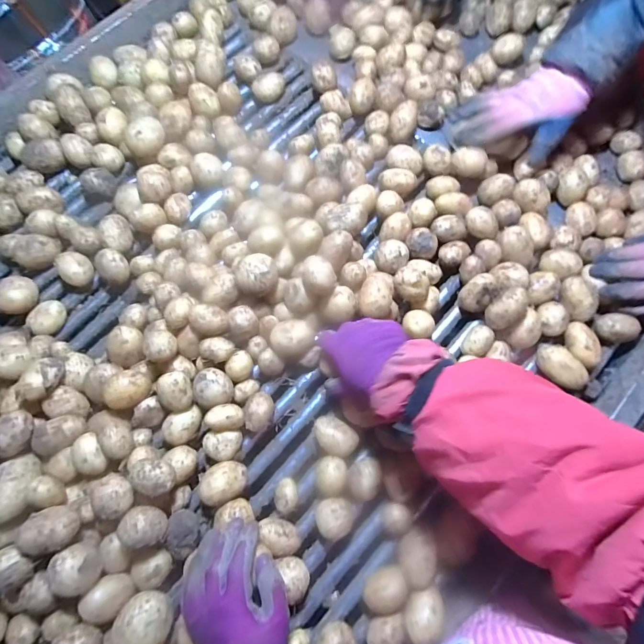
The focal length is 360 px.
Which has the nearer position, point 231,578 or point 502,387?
point 502,387

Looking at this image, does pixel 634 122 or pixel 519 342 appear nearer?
pixel 519 342

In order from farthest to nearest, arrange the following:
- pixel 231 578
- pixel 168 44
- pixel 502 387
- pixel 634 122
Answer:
pixel 168 44 > pixel 634 122 > pixel 231 578 > pixel 502 387

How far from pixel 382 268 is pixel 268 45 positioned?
45.9 centimetres

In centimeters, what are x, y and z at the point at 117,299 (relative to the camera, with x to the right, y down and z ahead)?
(-30.9, -3.4, 55.0)

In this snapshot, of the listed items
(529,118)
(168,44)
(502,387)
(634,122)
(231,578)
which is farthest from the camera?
(168,44)

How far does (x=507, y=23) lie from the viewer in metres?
0.66

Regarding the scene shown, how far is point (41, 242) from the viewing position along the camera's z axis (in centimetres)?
53.4

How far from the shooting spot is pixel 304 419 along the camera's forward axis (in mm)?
489

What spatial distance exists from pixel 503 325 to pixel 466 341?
5.0 cm

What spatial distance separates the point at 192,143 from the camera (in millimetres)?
565

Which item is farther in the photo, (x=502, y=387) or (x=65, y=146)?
(x=65, y=146)

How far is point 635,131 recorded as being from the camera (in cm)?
55.7

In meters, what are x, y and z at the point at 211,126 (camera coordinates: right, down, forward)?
(-0.187, -0.331, 0.613)

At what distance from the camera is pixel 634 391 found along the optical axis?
450 millimetres

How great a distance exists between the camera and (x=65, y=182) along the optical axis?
617 millimetres

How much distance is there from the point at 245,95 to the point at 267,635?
776 millimetres

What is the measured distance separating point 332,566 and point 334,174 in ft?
1.78

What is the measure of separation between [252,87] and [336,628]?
0.79 meters

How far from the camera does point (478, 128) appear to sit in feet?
1.77

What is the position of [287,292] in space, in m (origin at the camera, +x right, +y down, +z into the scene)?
(-0.046, -0.041, 0.492)

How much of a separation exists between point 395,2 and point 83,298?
75.4cm

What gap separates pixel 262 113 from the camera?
24.98 inches
